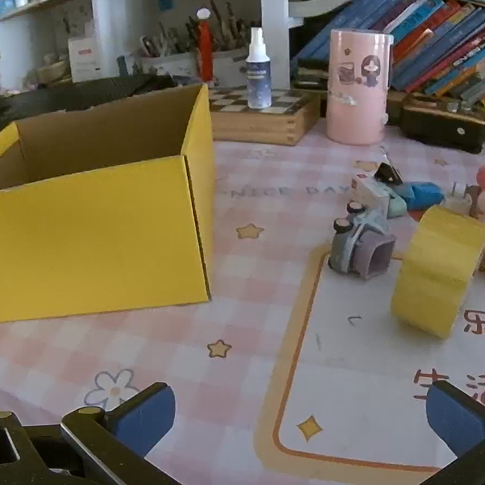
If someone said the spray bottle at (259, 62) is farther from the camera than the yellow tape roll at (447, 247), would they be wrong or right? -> Right
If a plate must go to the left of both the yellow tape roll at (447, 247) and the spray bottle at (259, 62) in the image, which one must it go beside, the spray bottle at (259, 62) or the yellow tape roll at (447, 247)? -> The spray bottle
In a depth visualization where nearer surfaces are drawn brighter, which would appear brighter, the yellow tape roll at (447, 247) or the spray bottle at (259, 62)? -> The yellow tape roll
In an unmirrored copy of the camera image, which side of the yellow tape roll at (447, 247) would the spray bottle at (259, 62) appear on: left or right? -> Left
